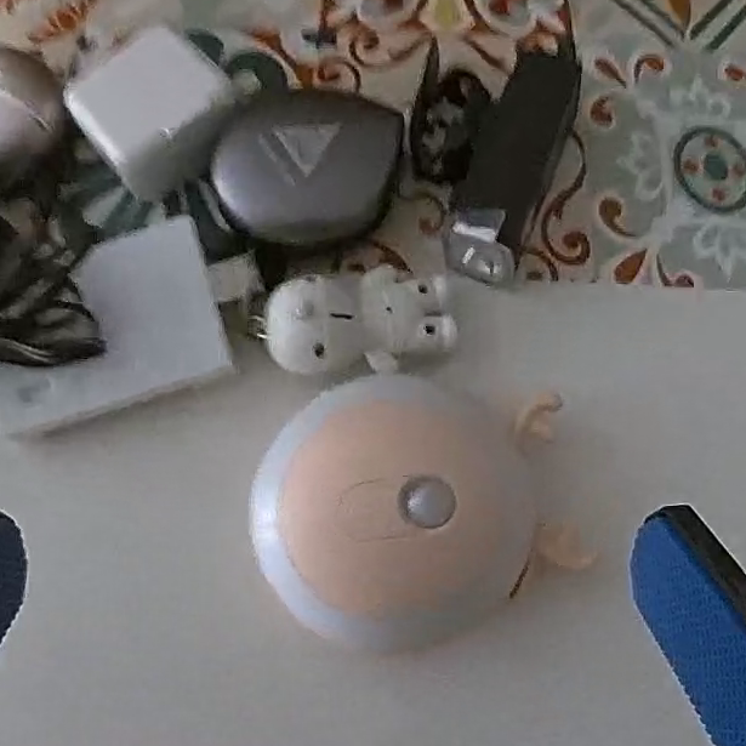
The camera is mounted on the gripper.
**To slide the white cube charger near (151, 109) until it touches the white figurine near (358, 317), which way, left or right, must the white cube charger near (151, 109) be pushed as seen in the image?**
Right.

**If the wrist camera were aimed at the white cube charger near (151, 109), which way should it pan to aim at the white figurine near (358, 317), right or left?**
Right.

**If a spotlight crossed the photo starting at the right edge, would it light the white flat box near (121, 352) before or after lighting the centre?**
After.

